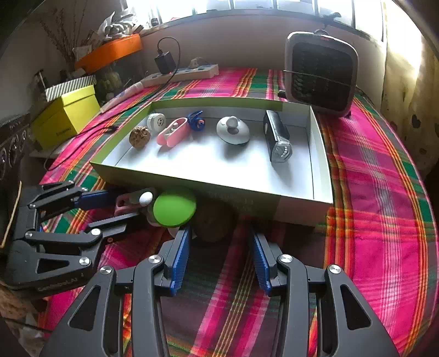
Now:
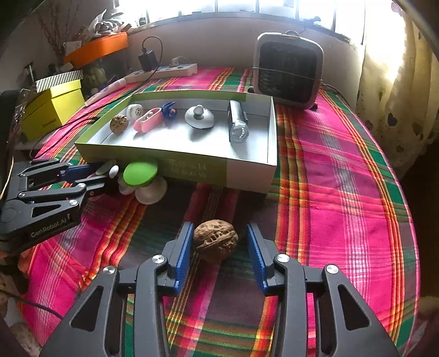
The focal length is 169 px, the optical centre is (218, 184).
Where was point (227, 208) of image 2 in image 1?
hidden
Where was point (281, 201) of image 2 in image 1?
[328, 233]
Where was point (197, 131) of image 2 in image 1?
[232, 147]
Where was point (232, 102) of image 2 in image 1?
[268, 112]
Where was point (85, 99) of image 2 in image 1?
[100, 105]
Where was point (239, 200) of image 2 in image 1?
[286, 235]
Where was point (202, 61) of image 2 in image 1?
[222, 62]
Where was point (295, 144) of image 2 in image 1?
[337, 162]
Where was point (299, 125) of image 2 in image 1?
[337, 136]
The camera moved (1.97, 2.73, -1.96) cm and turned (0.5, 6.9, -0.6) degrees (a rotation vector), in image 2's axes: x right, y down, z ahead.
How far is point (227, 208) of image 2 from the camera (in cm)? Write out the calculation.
Match in image 1: hidden, so can't triangulate
Depth ≈ 14.1 cm
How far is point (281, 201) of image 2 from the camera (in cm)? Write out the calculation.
Match in image 1: (328, 233)
Lens distortion: too large to triangulate
Depth ≈ 14.3 cm
